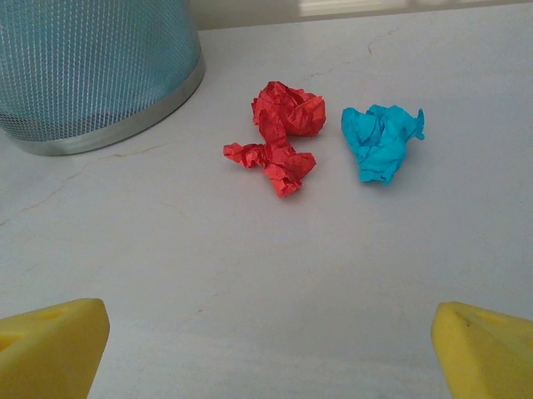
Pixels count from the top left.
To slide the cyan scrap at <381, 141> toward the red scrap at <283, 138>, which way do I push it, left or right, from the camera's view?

Left.

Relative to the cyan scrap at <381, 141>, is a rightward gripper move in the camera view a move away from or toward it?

Toward.

